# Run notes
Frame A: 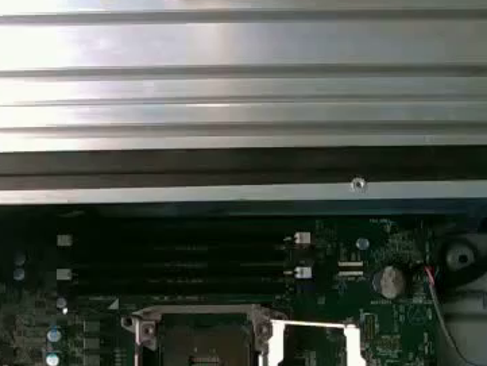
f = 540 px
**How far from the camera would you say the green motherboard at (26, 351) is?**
The green motherboard at (26, 351) sits about 0.314 m away.

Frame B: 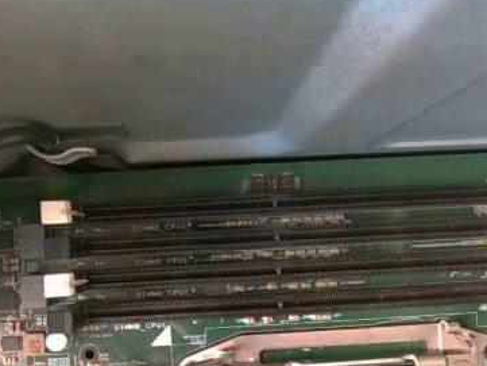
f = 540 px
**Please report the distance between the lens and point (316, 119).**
Roughly 0.129 m from the viewpoint.

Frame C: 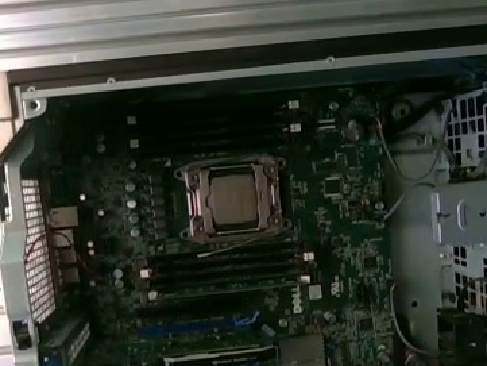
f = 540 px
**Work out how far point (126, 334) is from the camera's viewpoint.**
Looks like 0.479 m.

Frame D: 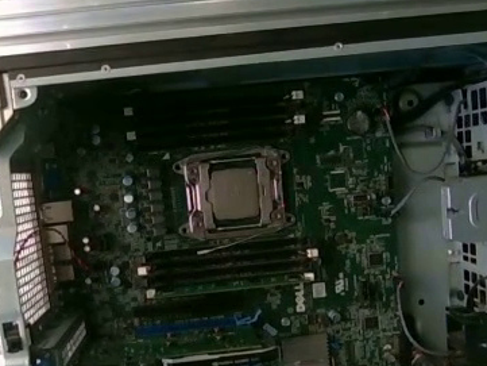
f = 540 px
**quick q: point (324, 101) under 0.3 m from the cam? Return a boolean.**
false

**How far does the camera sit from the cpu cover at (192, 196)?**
It's 0.465 m away.

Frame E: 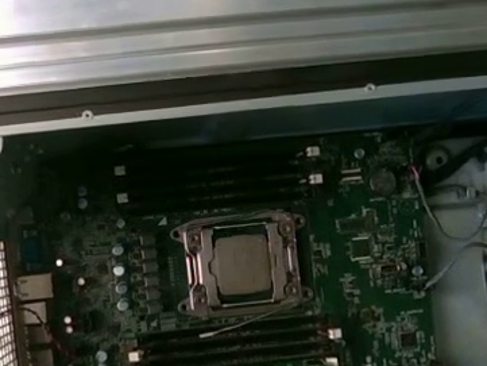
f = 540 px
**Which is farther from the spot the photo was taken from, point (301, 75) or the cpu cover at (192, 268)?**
It's the cpu cover at (192, 268).

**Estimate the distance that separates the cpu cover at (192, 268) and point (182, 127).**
roughly 0.109 m

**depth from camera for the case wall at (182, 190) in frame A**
The camera is 0.186 m from the case wall at (182, 190) in frame A.

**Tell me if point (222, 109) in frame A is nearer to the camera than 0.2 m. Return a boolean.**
false

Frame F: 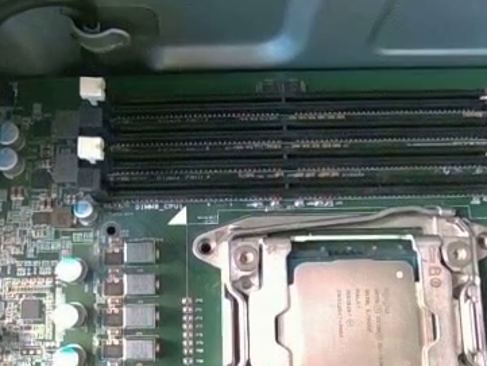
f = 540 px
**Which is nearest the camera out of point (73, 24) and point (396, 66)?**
Pretty sure it's point (73, 24).

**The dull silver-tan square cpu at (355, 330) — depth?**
0.167 m from the camera.

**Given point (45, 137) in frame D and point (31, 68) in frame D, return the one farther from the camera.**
I'd go with point (45, 137) in frame D.

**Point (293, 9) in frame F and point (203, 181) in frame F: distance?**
About 0.061 m.

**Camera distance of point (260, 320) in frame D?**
It's about 0.475 m away.

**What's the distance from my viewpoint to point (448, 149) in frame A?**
The camera is 0.192 m from point (448, 149) in frame A.

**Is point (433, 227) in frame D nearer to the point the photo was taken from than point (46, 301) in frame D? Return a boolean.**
false

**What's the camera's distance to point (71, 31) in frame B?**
The camera is 0.079 m from point (71, 31) in frame B.

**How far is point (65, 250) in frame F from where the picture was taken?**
Maybe 0.176 m.

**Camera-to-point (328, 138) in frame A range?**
Maybe 0.368 m.

